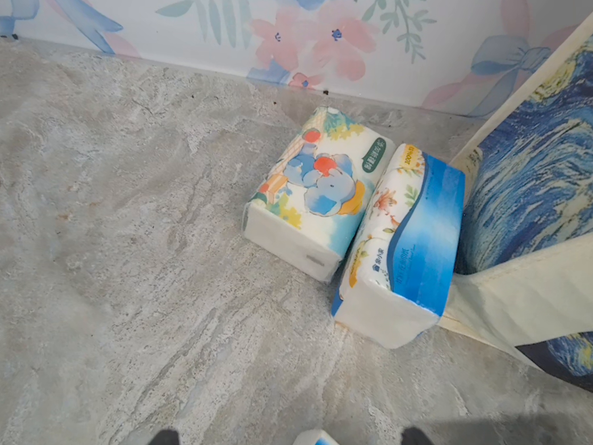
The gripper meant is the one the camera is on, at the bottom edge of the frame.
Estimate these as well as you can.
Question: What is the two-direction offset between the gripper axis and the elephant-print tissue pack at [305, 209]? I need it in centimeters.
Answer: 1.1 centimeters to the right and 4.3 centimeters down

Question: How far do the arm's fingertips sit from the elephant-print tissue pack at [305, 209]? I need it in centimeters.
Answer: 23.1 centimeters

